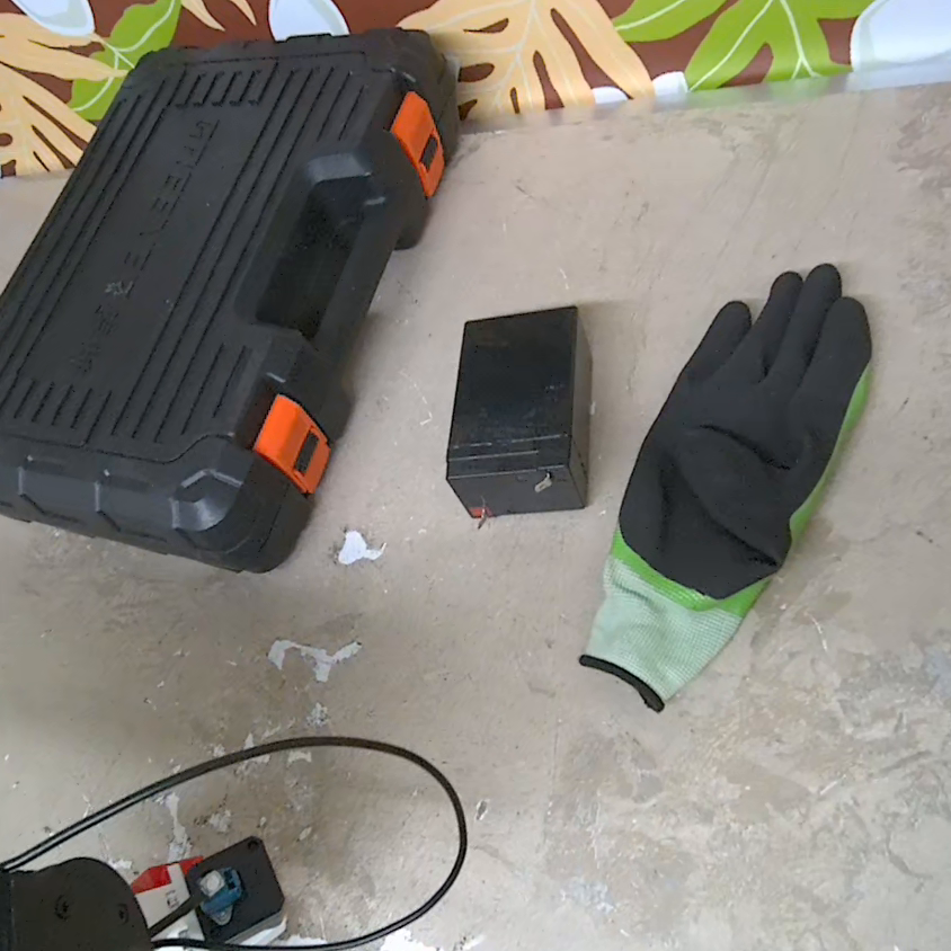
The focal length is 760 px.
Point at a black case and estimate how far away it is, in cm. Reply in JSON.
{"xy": [187, 295], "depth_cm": 47.9}
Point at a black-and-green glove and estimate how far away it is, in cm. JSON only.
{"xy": [735, 459], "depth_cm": 38.8}
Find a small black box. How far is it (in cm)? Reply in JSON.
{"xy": [517, 441], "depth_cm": 40.3}
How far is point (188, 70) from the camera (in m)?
0.57
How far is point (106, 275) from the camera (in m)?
0.51
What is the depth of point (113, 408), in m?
0.46
